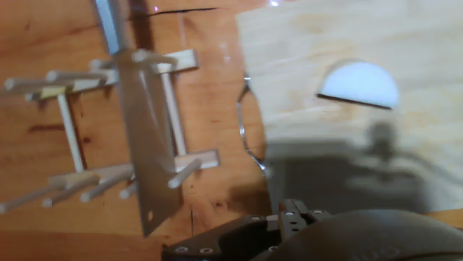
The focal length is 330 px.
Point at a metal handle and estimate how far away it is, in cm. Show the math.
Pixel: (110, 14)
Endpoints: (102, 27), (122, 22)
Apparent span = sqrt((122 - 102)**2 + (27 - 22)**2) = 21 px
Physical span ~ 1.7 cm
Distance = focal length * physical span / apparent span = 330 * 1.7 / 21 = 26.7 cm
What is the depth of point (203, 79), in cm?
38.2
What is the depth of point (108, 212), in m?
0.42
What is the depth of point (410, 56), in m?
0.34
